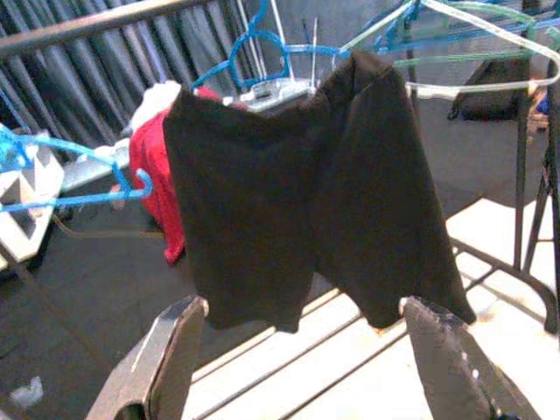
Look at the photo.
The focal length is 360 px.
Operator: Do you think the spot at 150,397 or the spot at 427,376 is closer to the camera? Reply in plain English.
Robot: The spot at 150,397 is nearer the lens.
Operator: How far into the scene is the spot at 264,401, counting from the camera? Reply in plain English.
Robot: About 83.9 cm from the camera.
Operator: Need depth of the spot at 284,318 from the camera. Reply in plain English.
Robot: Its depth is about 58.4 cm.
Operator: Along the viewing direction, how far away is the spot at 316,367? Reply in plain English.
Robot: About 86.7 cm.
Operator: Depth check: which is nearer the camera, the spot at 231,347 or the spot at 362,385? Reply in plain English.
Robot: The spot at 362,385 is nearer.
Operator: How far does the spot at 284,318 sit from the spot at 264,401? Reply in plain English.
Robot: About 38.2 cm apart.
